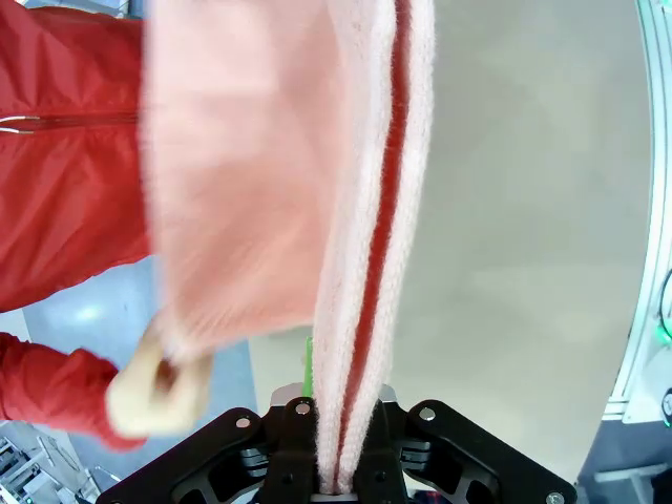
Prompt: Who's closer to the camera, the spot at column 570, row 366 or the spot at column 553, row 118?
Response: the spot at column 553, row 118

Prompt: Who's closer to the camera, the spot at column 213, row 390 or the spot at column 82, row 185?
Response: the spot at column 82, row 185

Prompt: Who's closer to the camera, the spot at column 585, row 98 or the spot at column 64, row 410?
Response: the spot at column 64, row 410

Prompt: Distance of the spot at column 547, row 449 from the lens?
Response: 20.1 inches

